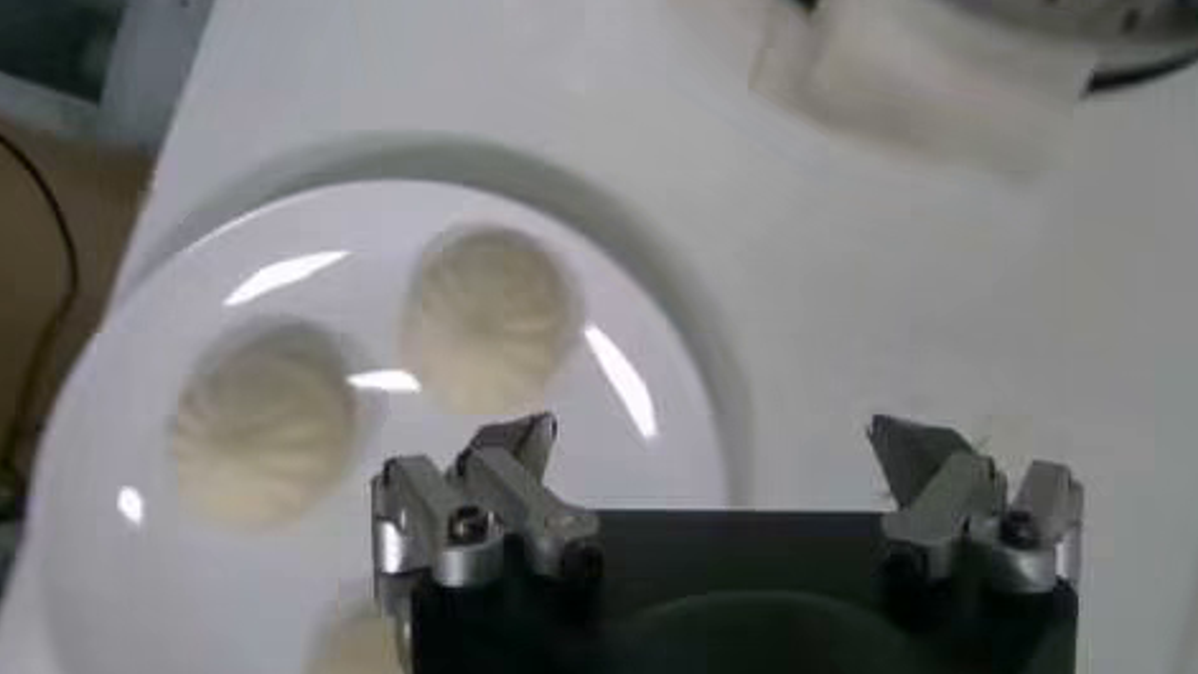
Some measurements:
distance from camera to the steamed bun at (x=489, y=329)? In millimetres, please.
About 381mm
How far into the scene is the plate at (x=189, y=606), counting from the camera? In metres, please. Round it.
About 0.40m
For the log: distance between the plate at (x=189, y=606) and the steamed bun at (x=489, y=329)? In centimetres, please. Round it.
About 20cm
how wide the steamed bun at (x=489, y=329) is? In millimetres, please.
About 76mm
